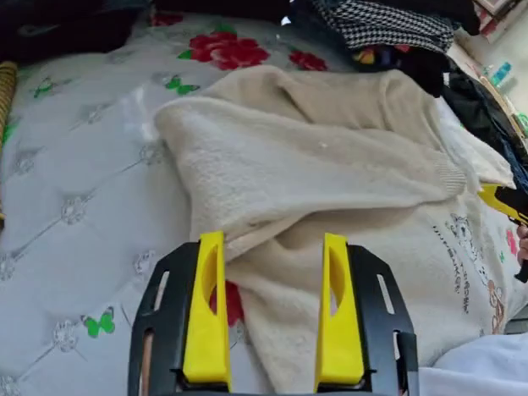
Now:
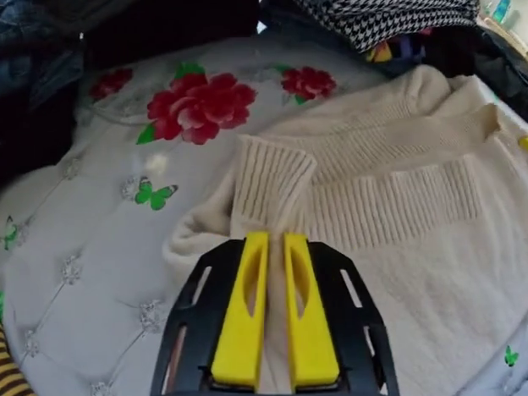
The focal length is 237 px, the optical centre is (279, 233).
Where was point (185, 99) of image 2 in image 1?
[219, 44]
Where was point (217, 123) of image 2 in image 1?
[238, 63]
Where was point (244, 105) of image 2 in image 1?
[259, 59]
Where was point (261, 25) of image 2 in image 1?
[287, 20]
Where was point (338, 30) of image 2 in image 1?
[337, 29]
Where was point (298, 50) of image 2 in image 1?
[307, 42]
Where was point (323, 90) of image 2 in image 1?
[317, 68]
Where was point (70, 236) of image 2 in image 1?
[103, 95]
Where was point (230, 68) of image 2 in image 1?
[256, 37]
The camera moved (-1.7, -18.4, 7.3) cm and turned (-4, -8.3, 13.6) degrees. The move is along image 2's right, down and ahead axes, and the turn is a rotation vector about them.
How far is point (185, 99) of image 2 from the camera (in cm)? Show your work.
Same point in image 1: (219, 44)
Lens distortion: too large to triangulate
Depth by eye ≈ 31.9 cm
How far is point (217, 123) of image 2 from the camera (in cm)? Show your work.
Same point in image 1: (238, 63)
Lens distortion: too large to triangulate
Depth by eye ≈ 31.1 cm
